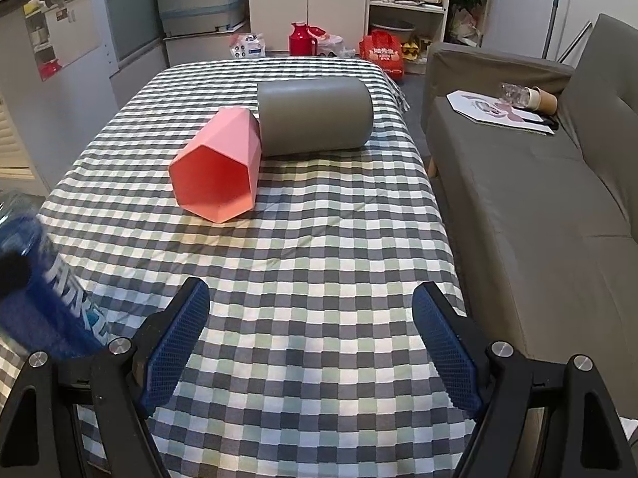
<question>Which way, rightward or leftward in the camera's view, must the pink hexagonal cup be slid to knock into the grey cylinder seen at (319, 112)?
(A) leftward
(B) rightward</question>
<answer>B</answer>
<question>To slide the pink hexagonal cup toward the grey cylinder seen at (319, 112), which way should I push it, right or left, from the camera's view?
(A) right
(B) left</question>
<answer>A</answer>
